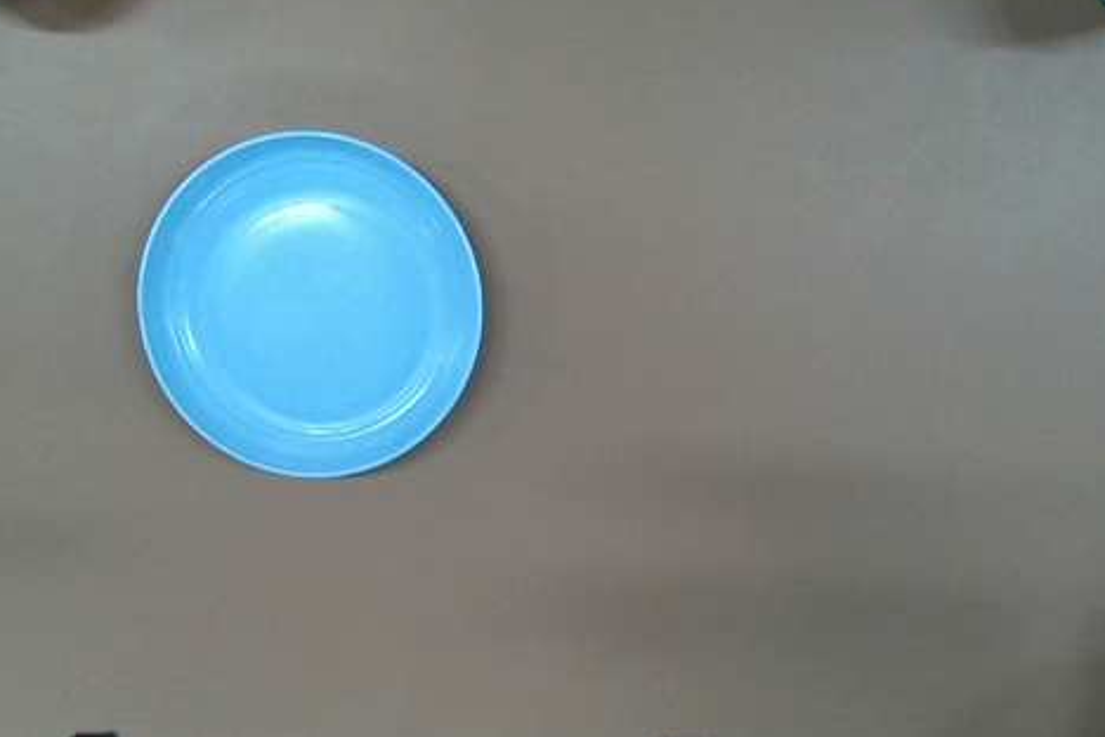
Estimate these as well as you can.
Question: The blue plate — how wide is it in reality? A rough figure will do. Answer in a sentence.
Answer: The true width of the blue plate is 198 mm.

